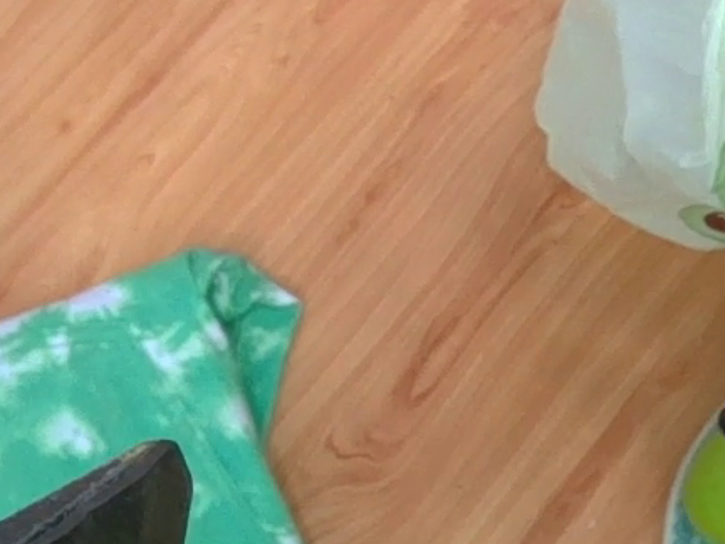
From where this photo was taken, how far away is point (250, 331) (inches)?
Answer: 21.8 in
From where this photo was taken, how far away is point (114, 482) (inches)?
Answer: 5.1 in
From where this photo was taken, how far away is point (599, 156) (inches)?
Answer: 16.2 in
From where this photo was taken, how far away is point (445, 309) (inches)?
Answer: 21.5 in
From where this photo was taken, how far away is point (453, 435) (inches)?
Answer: 20.6 in
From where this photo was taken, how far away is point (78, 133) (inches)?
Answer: 24.4 in
